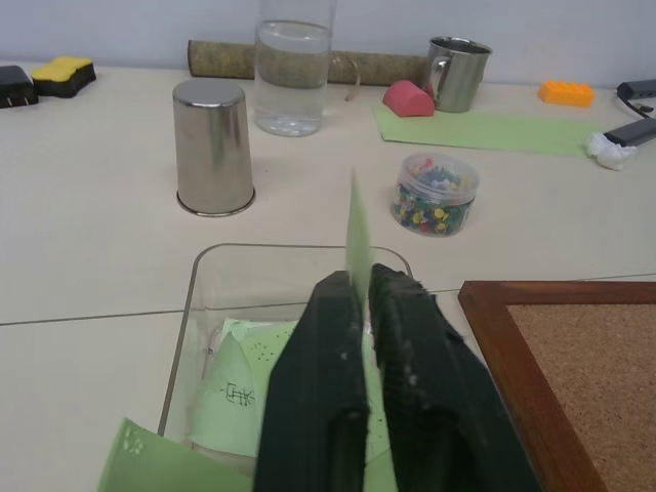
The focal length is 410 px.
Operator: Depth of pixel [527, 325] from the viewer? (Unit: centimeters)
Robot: about 23.7 cm
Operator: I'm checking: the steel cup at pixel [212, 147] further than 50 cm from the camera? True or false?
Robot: false
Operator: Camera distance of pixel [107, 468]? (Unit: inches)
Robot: about 4.5 in
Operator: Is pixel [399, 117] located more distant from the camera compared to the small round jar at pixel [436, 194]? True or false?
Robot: true
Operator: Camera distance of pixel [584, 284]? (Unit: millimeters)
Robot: about 264 mm
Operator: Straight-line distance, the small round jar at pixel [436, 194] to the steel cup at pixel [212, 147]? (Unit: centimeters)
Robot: about 16.4 cm
